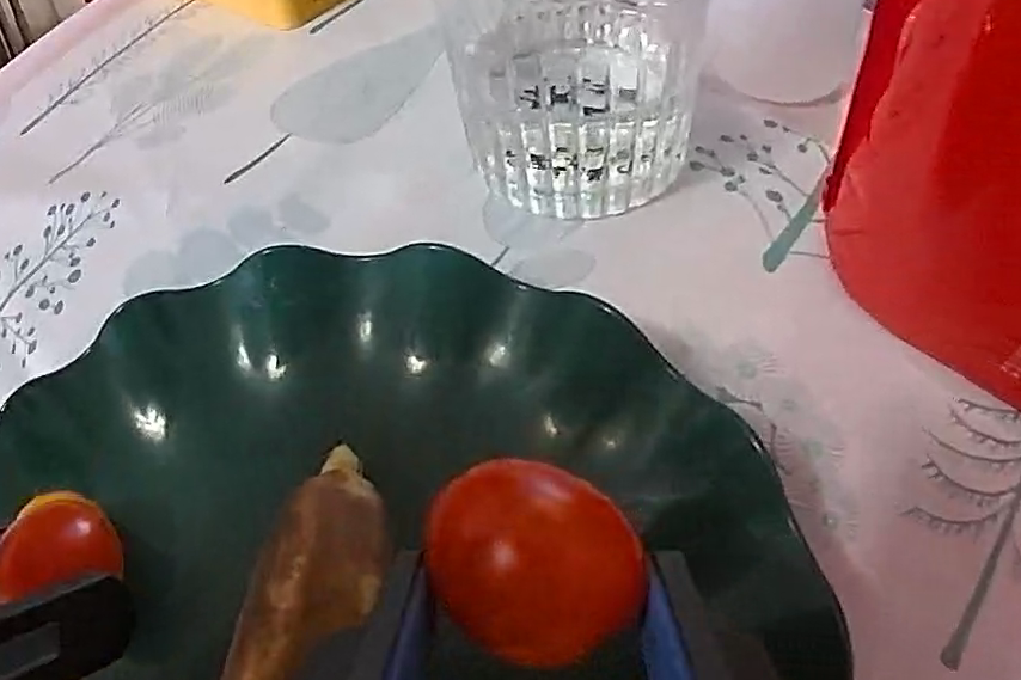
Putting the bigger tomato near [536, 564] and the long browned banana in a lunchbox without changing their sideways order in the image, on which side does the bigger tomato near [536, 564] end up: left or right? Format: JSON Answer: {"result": "right"}
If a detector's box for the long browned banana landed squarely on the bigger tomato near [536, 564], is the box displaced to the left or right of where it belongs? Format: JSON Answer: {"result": "right"}
